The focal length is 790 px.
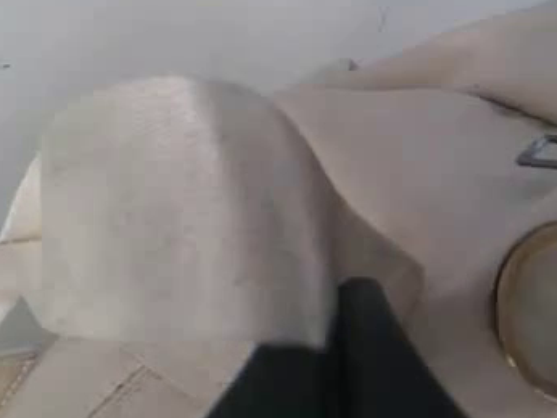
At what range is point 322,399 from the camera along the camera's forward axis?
0.089 m

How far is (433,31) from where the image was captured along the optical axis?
1.503ft

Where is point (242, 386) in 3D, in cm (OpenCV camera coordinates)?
(-0.4, 1.9, 8.8)

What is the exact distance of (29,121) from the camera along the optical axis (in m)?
0.384

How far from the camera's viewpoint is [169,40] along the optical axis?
42.0 centimetres

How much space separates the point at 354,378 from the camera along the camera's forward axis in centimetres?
8.9

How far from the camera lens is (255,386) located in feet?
0.287

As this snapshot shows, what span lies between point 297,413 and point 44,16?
37.2 cm

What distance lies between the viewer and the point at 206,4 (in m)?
0.436

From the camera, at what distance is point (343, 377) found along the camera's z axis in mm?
95

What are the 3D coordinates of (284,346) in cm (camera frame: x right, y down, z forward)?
(0.1, 1.6, 9.5)

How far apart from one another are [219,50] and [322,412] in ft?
1.162

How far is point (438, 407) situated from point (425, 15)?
0.409 metres

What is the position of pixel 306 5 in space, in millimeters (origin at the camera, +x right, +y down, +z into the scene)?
(16, -118, 448)

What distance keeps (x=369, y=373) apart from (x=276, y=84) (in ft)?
1.120

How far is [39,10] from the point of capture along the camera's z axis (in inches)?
16.26
